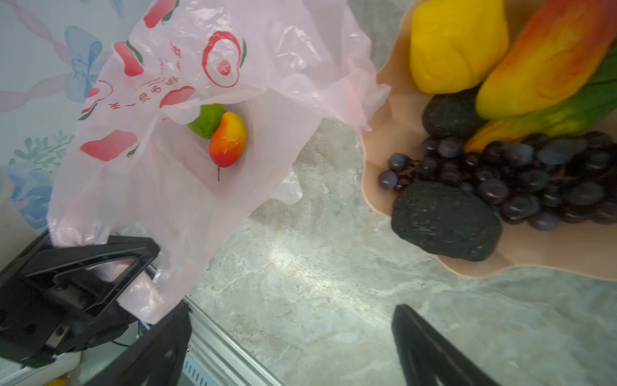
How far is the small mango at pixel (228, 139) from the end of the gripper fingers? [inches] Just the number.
11.7
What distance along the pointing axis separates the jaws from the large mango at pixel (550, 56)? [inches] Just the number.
4.1
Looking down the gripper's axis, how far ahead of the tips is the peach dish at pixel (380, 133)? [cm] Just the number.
18.3
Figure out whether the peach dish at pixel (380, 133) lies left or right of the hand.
right
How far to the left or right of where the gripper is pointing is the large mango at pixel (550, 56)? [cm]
right 16.9
